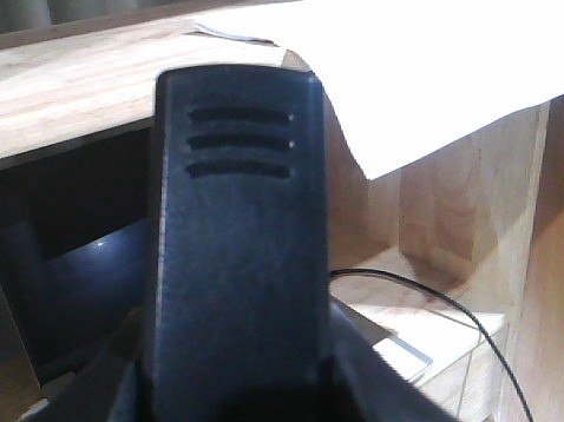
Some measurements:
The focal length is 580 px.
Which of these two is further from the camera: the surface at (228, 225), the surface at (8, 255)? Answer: The surface at (8, 255)
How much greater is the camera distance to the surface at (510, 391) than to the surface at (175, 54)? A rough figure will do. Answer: 339 mm
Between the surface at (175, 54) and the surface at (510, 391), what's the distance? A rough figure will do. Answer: 556 mm
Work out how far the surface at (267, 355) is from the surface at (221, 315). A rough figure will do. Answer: 10 mm
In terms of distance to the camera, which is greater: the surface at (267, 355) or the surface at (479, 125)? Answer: The surface at (479, 125)
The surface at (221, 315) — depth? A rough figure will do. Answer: 98 mm
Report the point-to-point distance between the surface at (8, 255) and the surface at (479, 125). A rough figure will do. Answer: 415 mm
